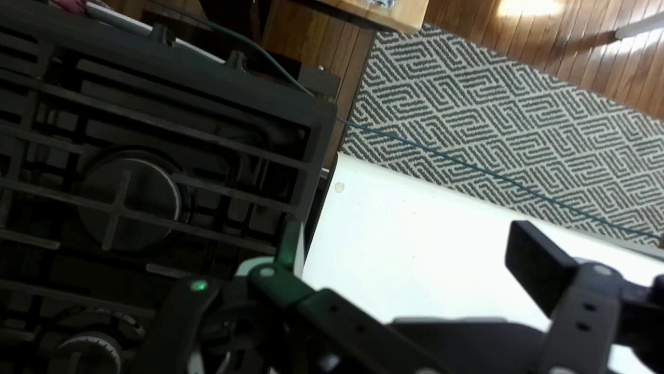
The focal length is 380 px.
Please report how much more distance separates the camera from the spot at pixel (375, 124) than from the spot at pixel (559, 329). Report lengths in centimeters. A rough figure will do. 109cm.
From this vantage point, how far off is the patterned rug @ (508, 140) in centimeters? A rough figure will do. 125cm.
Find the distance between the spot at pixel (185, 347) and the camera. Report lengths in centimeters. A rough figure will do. 9cm.
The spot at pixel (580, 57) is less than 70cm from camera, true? Nope.
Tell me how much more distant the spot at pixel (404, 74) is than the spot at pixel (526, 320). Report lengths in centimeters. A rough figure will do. 69cm.
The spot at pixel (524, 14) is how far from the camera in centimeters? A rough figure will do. 123cm.
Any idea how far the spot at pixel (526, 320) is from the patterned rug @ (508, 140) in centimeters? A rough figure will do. 89cm.
